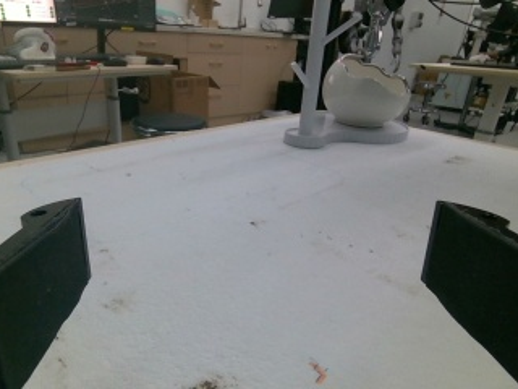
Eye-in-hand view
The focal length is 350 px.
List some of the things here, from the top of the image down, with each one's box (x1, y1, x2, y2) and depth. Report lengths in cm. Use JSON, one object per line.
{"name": "black keyboard", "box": [58, 53, 125, 63], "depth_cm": 165.6}
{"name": "white ceramic cup", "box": [322, 55, 411, 128], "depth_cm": 52.7}
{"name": "cardboard box", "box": [139, 71, 219, 118], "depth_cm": 222.4}
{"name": "black round stool", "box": [131, 113, 207, 138], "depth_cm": 140.6}

